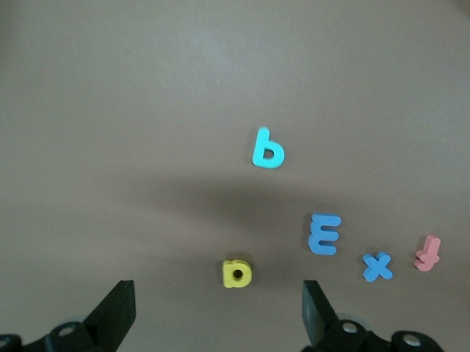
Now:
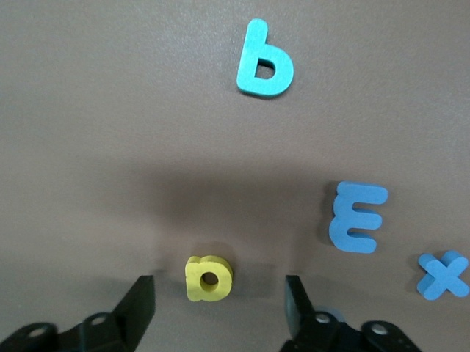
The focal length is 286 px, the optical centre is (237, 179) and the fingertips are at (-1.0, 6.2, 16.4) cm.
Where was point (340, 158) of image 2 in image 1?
[312, 199]
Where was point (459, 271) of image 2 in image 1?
[385, 263]
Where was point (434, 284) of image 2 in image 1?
[372, 272]
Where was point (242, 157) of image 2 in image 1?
[256, 198]
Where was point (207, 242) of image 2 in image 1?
[235, 251]
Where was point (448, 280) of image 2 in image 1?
[379, 269]
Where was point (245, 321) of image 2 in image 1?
[259, 300]
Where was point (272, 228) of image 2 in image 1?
[274, 241]
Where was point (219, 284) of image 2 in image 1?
[244, 277]
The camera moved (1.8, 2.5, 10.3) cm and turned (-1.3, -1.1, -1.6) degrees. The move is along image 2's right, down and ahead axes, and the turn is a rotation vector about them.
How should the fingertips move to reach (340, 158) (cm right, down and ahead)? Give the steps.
Match in image 1: (312, 199)
Lens distortion: small
With the camera's turn undone = (312, 199) rotated by (1.3, 1.1, 1.6) degrees = (317, 195)
Shift in y = 195 - 158 = 37 px
Pixels from centre = 195 - 179 = 16 px
Depth = (focal length · move down - pixels from centre · move ahead) / shift = (286 · 2.5 - 16 · 10.3) / 37 = (715 - 164.8) / 37 = 550.2 / 37 = 14.9 cm
Right of the camera = (x - centre x) · depth / focal length = (340 - 237) · 14.9 / 286 = 5.4 cm
Down from the camera = (y - centre y) · depth / focal length = (158 - 179) · 14.9 / 286 = -1.1 cm
From the fingertips = (right, down, depth) - fingertips = (5.4, -1.1, 14.9) - (-1.0, 6.2, 16.4) = (6.4, -7.3, -1.5) cm
Between the fingers? no
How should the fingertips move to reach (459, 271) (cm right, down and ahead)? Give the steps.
Match in image 1: (385, 263)
Lens distortion: small
With the camera's turn undone = (385, 263) rotated by (1.3, 1.1, 1.6) degrees = (389, 261)
Shift in x = 389 - 459 = -70 px
Pixels from centre = 389 - 237 = 152 px
Depth = (focal length · move right - pixels from centre · move ahead) / shift = (286 · 1.8 - 152 · 10.3) / (-70) = (514.8 - 1565.6) / (-70) = -1050.8 / (-70) = 15.0 cm
Right of the camera ≈ 11.8 cm
Down from the camera ≈ 5.0 cm
From the fingertips = (right, down, depth) - fingertips = (11.8, 5.0, 15.0) - (-1.0, 6.2, 16.4) = (12.8, -1.2, -1.4) cm
Between the fingers? no
